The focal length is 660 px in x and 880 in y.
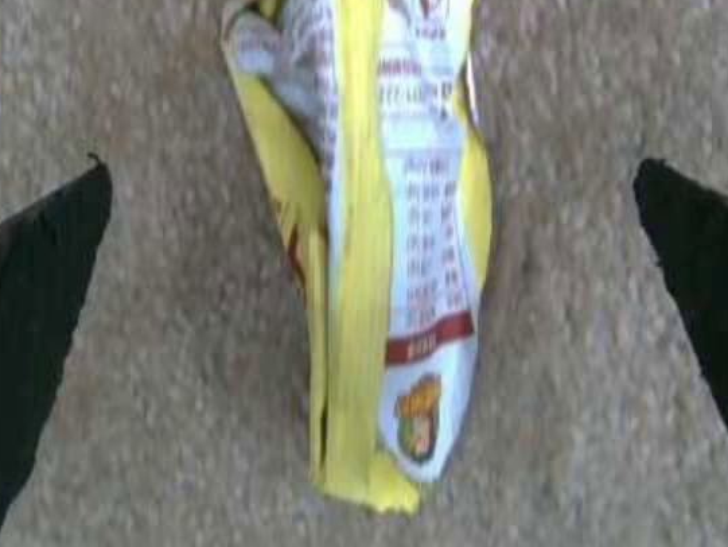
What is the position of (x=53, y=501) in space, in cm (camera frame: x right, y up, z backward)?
(-7.2, -3.9, -15.1)

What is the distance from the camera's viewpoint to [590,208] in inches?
6.09

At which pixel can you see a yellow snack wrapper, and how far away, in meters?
(377, 220), 0.125 meters

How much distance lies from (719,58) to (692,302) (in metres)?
0.067

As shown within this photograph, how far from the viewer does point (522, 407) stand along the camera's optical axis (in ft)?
0.508

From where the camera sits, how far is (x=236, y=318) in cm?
15.2

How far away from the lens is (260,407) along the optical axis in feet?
0.501

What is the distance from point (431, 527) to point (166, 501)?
2.40 inches

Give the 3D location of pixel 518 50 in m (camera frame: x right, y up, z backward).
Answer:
(0.036, 0.040, -0.153)

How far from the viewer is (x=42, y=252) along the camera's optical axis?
0.313 ft

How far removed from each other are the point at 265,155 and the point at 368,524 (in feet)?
0.222

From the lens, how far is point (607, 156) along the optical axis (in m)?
0.155

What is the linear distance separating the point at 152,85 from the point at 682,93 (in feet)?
0.410

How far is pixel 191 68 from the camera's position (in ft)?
0.489

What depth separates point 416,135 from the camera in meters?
0.130
